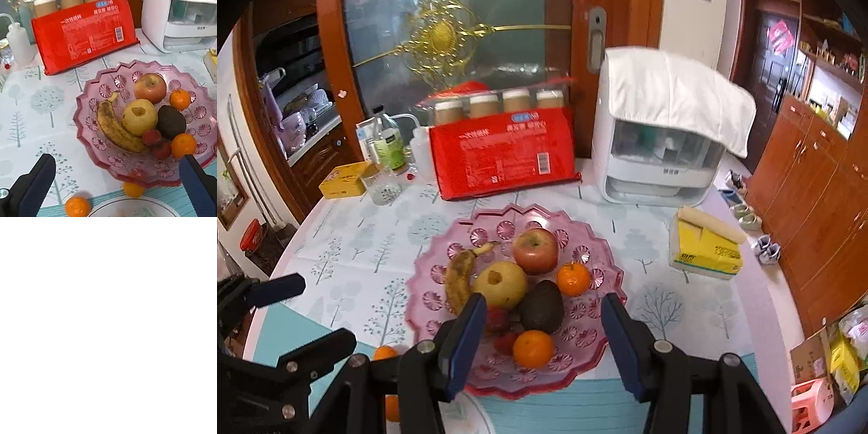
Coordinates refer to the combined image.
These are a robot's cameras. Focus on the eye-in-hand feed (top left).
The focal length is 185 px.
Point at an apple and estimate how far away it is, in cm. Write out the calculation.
Location: (149, 88)
Opposite edges: (135, 82), (166, 92)
Apparent size = √((166 − 135)² + (92 − 82)²) = 33 px
True size ≈ 6.6 cm
Depth = focal length × true size ÷ apparent size = 185 × 6.6 ÷ 33 = 37.0 cm
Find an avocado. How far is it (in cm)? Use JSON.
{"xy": [171, 121], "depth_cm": 32.8}
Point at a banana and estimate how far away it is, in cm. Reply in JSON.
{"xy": [113, 129], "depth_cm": 31.5}
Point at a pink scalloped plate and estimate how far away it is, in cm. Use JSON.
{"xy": [201, 90], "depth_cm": 36.4}
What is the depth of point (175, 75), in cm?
39.7
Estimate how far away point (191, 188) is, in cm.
9.2
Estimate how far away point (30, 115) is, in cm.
39.1
